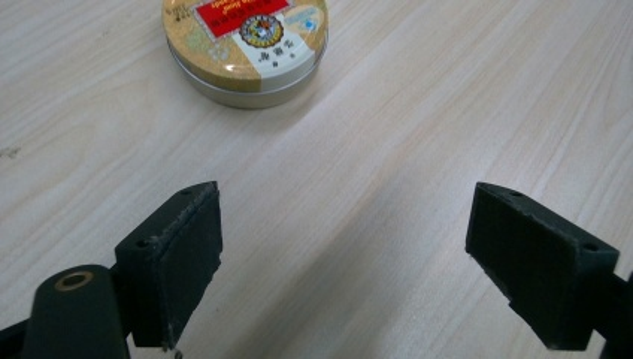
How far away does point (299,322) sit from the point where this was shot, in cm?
approximately 12.5 centimetres
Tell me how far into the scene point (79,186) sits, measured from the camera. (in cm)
approximately 13.0 centimetres
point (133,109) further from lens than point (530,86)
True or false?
false
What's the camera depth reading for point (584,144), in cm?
approximately 16.5 centimetres
